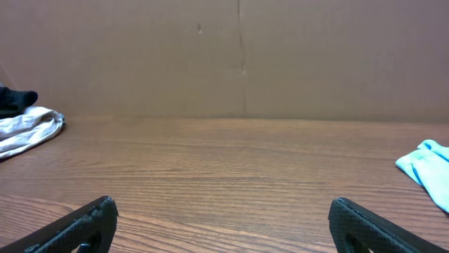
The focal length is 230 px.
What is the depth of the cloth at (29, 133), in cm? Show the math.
True size ≈ 8.6 cm
Edges: (21, 114), (35, 144)
Size in pixels = sqrt((35 - 21)^2 + (144 - 114)^2) = 33 px
Depth = focal length * true size / size in pixels = 230 * 8.6 / 33 = 59.9 cm
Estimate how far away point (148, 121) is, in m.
0.692
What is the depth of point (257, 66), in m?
0.578
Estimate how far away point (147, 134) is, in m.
0.604
